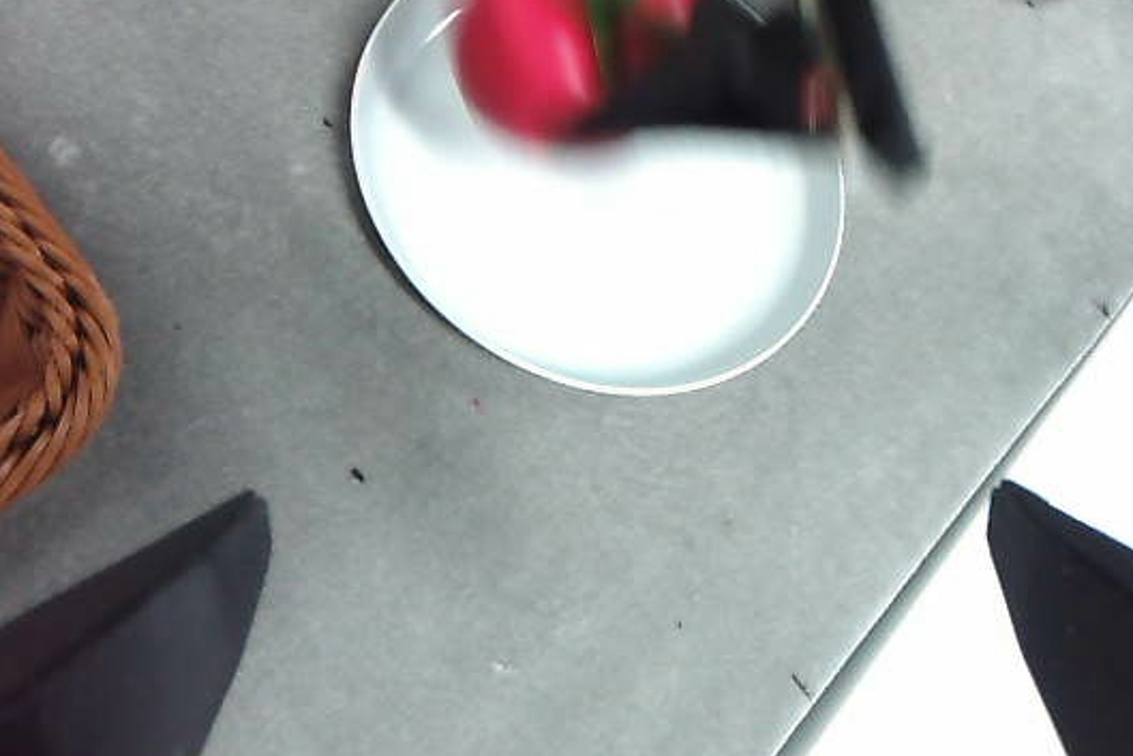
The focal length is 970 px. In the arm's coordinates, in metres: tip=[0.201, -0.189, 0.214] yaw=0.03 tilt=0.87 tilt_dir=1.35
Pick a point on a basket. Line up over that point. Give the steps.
Basket: at (24, 320)
Where the gripper would land: (452, 670)
Error right in the picture ≈ -0.115 m
Error up in the picture ≈ 0.068 m
Picture right, in the arm's axes = (cos(yaw), sin(yaw)) = (cos(0.03), sin(0.03)) = (1.000, 0.030)
Picture up, in the arm's axes = (-sin(yaw), cos(yaw)) = (-0.030, 1.000)
Move = error right × picture right + error up × picture up = -0.115 × (1.000, 0.030) + 0.068 × (-0.030, 1.000) = (-0.117, 0.065) m
Goal = tip + move = (0.201, -0.189) + (-0.117, 0.065) = (0.084, -0.124) m
Distance to move = √((-0.117)² + 0.065²) = 0.134 m
Lined up to begin with (within 0.02 m)? 0.134 ≥ 0.02, so no
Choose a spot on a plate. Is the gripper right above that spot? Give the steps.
Plate: at (647, 262)
Where the gripper would land: (452, 670)
Error right in the picture ≈ 0.059 m
Error up in the picture ≈ 0.140 m
Picture right, in the arm's axes = (cos(yaw), sin(yaw)) = (cos(0.03), sin(0.03)) = (1.000, 0.030)
Picture up, in the arm's axes = (-sin(yaw), cos(yaw)) = (-0.030, 1.000)
Move = error right × picture right + error up × picture up = 0.059 × (1.000, 0.030) + 0.140 × (-0.030, 1.000) = (0.055, 0.142) m
Goal = tip + move = (0.201, -0.189) + (0.055, 0.142) = (0.256, -0.047) m
Distance to move = √(0.055² + 0.142²) = 0.152 m
Lined up (within 0.02 m)? 0.152 ≥ 0.02, so no
